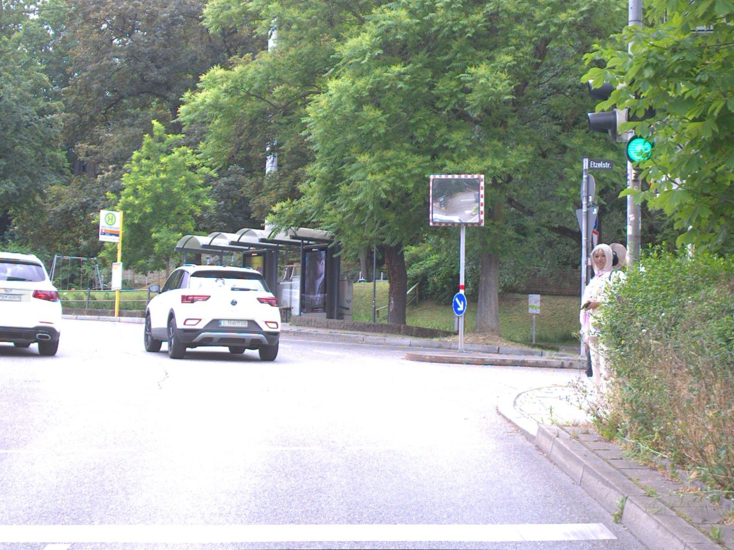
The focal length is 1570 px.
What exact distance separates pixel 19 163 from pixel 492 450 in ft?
156

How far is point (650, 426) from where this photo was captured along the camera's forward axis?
10353 millimetres

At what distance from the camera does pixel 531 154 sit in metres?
33.4

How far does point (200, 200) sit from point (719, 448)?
4824 centimetres

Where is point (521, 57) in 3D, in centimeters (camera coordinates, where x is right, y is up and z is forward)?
(319, 445, 3233)

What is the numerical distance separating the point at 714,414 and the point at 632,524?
0.83 metres

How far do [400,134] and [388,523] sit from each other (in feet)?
83.8

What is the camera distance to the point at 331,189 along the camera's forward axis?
39445 mm

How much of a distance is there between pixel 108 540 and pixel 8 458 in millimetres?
3413

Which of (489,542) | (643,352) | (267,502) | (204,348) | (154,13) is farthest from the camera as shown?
(154,13)

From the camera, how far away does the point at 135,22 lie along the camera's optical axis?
2648 inches

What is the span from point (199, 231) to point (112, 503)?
1910 inches

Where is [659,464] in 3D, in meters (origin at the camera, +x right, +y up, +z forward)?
(1.87, -1.20, 10.07)

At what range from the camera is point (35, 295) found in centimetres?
2379

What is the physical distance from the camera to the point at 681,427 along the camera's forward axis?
29.5ft

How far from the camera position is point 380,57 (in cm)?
3278

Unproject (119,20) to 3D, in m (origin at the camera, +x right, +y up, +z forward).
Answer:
(-11.04, 11.30, 70.23)

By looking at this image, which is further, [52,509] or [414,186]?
[414,186]

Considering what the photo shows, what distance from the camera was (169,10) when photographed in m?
67.8

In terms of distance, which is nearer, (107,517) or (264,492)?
(107,517)

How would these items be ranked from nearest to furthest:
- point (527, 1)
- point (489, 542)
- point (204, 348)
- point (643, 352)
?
1. point (489, 542)
2. point (643, 352)
3. point (204, 348)
4. point (527, 1)

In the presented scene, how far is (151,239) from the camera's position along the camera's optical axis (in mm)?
57352

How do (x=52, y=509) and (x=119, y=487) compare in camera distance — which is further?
(x=119, y=487)
